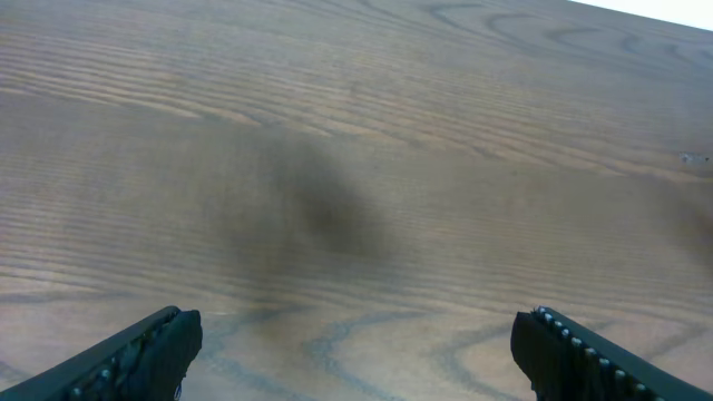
**Question:** I want to know how far the surface at x=456, y=355 is from the surface at x=197, y=52. Measure in centimeters. Use a full sentence.
**Answer:** The distance from the surface at x=456, y=355 to the surface at x=197, y=52 is 41.8cm.

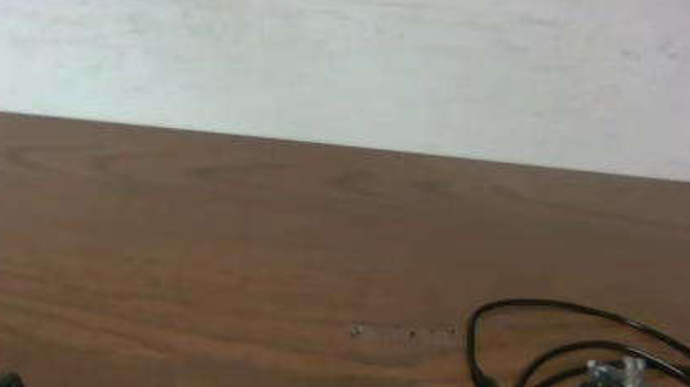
**Question:** I want to know how far the surface at x=644, y=4 is from the surface at x=253, y=115. Measure in centimeters. Use a full sentence.
**Answer:** The distance from the surface at x=644, y=4 to the surface at x=253, y=115 is 40.1cm.

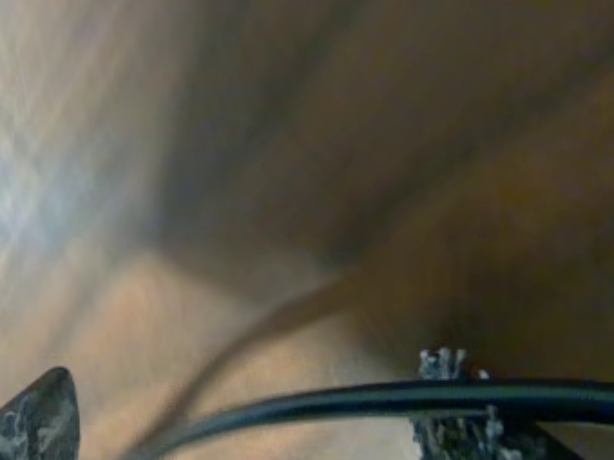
**Question:** I want to know how far the surface at x=316, y=332 is from the surface at x=471, y=355. Measure in centimeters. Use a full sentence.
**Answer:** The distance from the surface at x=316, y=332 to the surface at x=471, y=355 is 2.7cm.

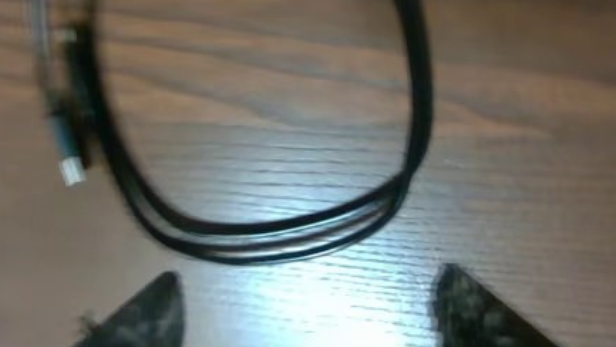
**Question:** I want to know how far the surface at x=397, y=346 is from the surface at x=386, y=53. Measure in centimeters. Use a full sentence.
**Answer:** The distance from the surface at x=397, y=346 to the surface at x=386, y=53 is 13.1cm.

